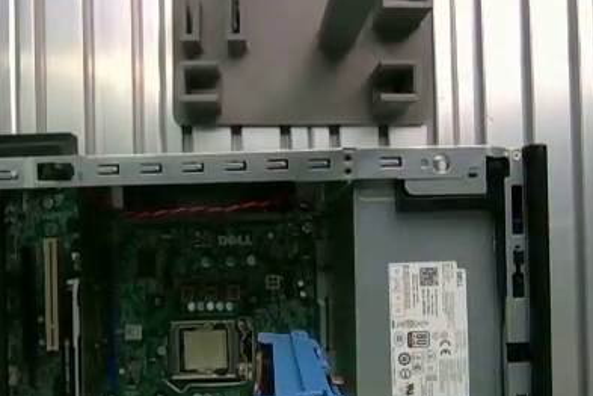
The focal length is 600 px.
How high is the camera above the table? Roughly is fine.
~483 millimetres.

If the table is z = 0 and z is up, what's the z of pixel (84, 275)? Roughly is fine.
~75 millimetres.

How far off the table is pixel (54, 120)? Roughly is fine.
~0 millimetres.

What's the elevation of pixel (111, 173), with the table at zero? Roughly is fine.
~172 millimetres.

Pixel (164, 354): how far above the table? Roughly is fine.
~18 millimetres.

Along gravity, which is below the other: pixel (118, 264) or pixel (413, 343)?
Pixel (118, 264).

